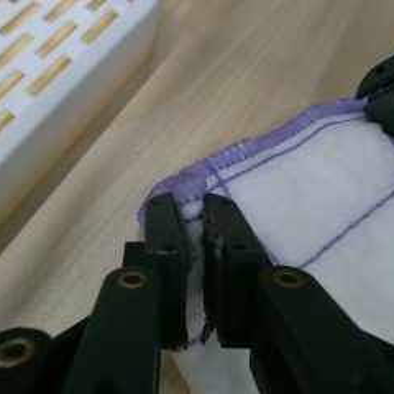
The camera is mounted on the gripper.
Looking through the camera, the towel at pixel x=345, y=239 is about 0.106 meters away.
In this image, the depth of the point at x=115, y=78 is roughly 0.132 meters.
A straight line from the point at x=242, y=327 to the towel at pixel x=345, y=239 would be 0.047 meters long.
